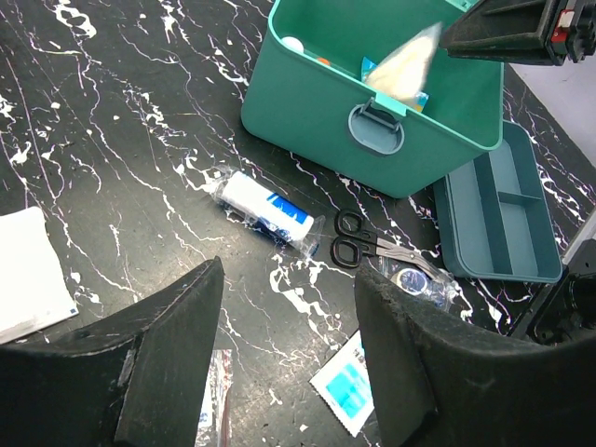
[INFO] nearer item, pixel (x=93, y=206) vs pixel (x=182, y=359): Pixel (x=182, y=359)
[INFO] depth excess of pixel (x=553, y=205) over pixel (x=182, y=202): 17.8 cm
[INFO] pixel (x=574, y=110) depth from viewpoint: 56.9 cm
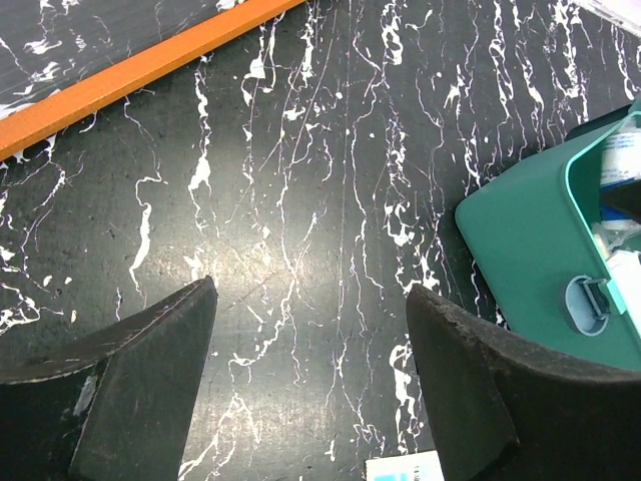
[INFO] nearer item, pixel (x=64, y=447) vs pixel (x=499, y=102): Pixel (x=64, y=447)
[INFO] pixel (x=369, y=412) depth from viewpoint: 33.3 cm
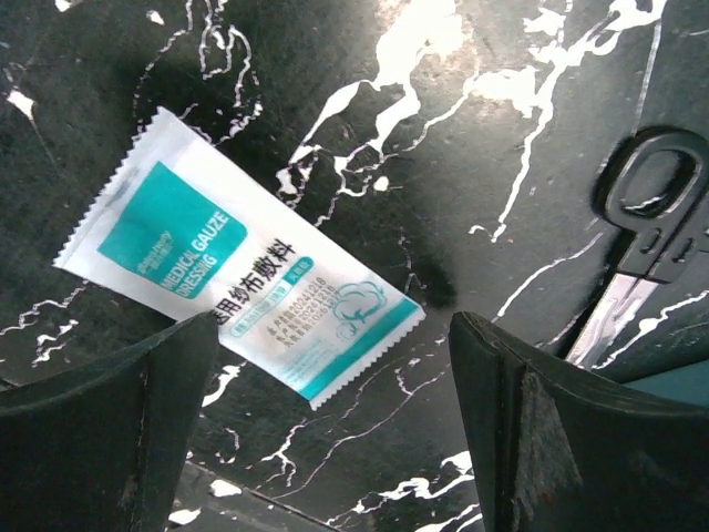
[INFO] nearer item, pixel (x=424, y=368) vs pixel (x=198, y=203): Pixel (x=198, y=203)
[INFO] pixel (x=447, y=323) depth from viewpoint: 16.0 cm
